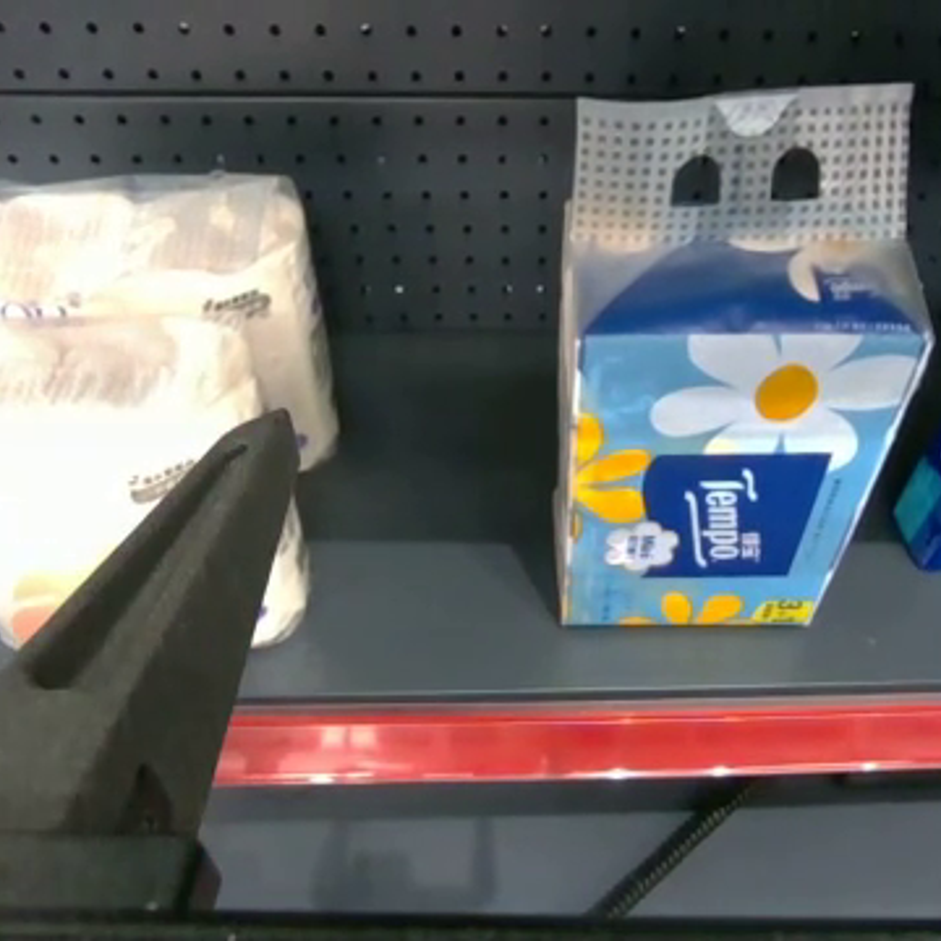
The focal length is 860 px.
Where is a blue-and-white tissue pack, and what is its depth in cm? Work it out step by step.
Pixel: (746, 314)
Endpoints: (563, 355), (926, 355)
Span in pixels = 926 - 563 = 363 px
Physical span ≈ 13.8 cm
Distance from the camera = focal length · physical span / span in pixels = 860 · 13.8 / 363 = 32.7 cm
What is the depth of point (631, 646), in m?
0.452
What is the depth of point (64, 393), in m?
0.344
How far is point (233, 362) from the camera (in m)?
0.361
